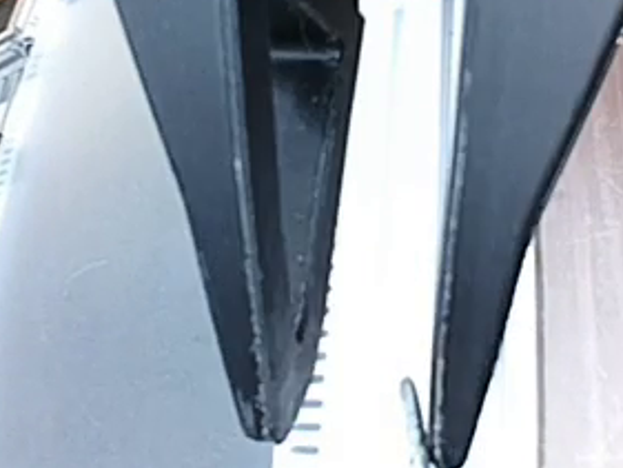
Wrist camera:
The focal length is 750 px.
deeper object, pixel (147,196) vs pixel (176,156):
pixel (147,196)
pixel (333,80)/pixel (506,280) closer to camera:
pixel (506,280)
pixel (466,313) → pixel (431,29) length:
32 cm
